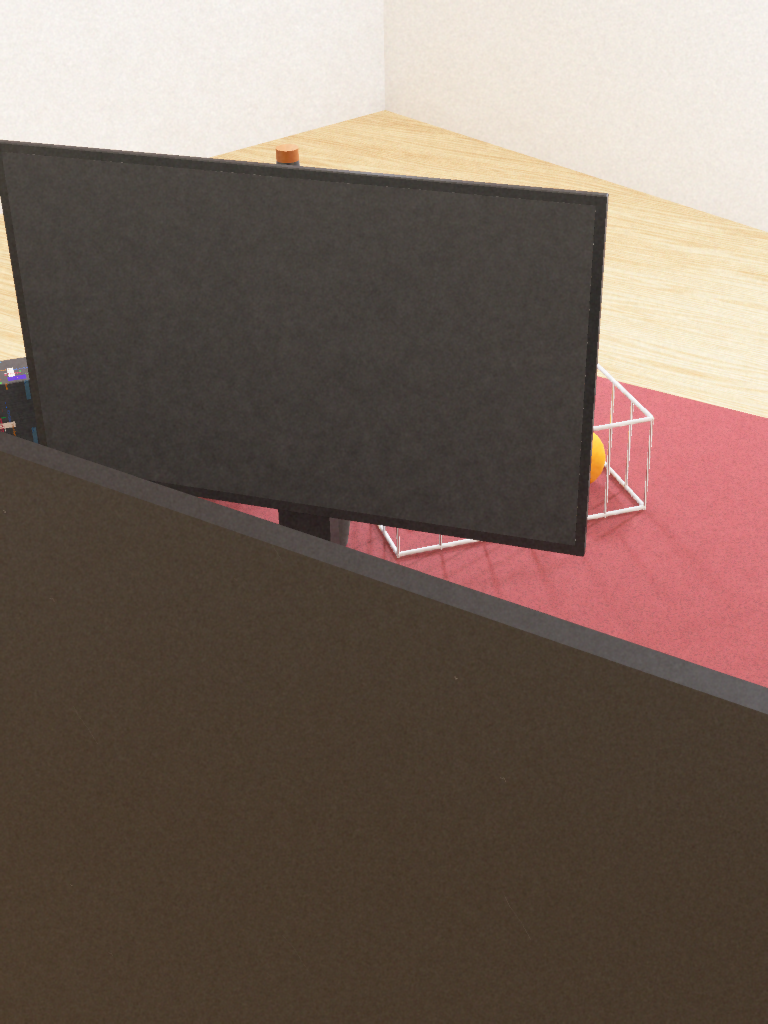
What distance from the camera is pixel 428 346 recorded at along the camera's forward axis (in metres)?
1.322

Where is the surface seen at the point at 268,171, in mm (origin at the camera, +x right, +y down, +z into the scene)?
(-101, -297, 1283)

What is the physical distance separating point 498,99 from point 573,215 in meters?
3.986

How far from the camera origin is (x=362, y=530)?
171.1cm

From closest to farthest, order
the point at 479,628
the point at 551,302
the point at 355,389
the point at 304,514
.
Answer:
the point at 479,628 → the point at 551,302 → the point at 355,389 → the point at 304,514

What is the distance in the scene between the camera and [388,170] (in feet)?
16.090

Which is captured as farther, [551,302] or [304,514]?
[304,514]

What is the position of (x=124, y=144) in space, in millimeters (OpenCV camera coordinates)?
(-849, -1202, 4811)

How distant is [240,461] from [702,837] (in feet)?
2.519

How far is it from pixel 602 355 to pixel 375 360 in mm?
2407

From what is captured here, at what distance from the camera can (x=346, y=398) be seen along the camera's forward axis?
1.377m

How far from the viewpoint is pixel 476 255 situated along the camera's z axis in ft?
4.142

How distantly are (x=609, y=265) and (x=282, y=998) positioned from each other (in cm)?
333.8

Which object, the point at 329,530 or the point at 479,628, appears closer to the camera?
the point at 479,628

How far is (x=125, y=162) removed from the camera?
4.336 feet

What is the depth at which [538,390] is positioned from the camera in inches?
51.60

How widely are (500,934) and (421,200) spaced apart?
0.627 metres

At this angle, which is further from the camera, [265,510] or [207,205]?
[265,510]

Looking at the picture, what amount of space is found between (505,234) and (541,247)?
32mm

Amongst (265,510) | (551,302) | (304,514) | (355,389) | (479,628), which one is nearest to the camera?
(479,628)

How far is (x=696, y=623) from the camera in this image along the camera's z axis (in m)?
1.544

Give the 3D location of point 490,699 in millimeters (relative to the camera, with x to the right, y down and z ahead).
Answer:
(60, 105, 826)

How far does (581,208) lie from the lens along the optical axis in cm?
121.3
